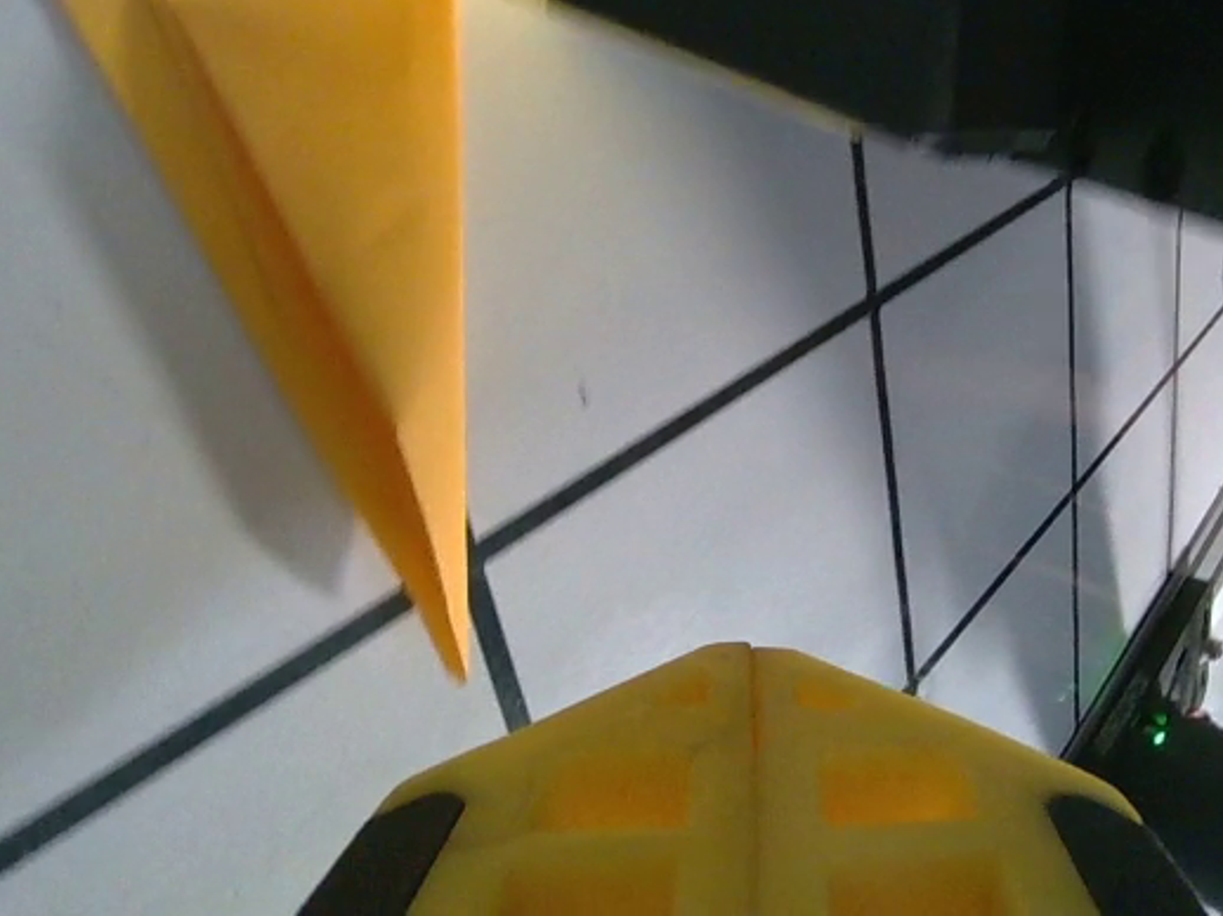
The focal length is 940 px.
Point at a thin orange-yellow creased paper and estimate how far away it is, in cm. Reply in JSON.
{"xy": [277, 55], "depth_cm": 9.7}
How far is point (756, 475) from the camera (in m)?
0.170
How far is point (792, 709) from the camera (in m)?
0.076
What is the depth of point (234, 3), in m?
0.093
